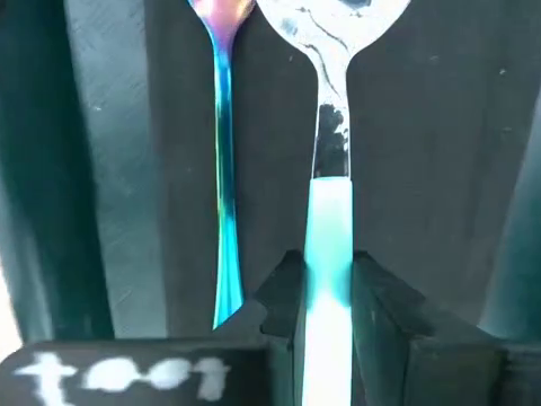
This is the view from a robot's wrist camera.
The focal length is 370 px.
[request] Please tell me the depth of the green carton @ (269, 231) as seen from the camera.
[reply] This photo doesn't show any green carton.
[request] What is the distance between the camera and the spoon @ (326, 135)?
[reply] Approx. 101mm.
